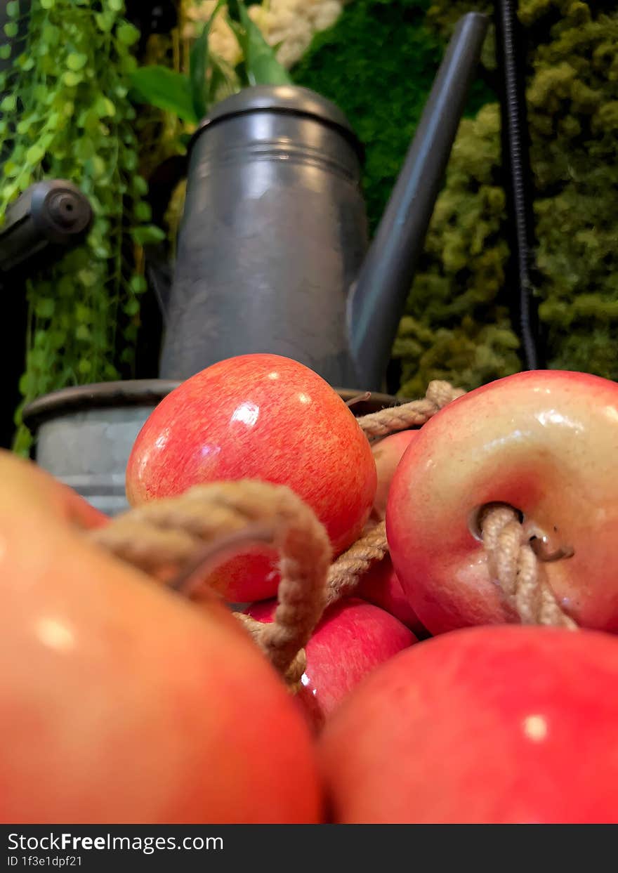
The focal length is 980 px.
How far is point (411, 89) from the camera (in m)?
0.824
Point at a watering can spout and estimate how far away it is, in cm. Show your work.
Location: (409, 211)
Opposite edges: (359, 381), (475, 12)
Size in pixels = √((475 − 359)² + (381 − 12)²) = 387 px
Actual size ≈ 23.6 cm
Depth = focal length × actual size / size in pixels = 980 × 23.6 / 387 = 59.8 cm
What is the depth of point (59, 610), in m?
0.251
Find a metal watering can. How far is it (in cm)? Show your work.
Location: (304, 230)
Opposite edges: (183, 379), (474, 12)
Size in pixels = √((474 − 183)² + (379 − 12)²) = 468 px
Actual size ≈ 29.9 cm
Depth = focal length × actual size / size in pixels = 980 × 29.9 / 468 = 62.6 cm
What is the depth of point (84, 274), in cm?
77.4
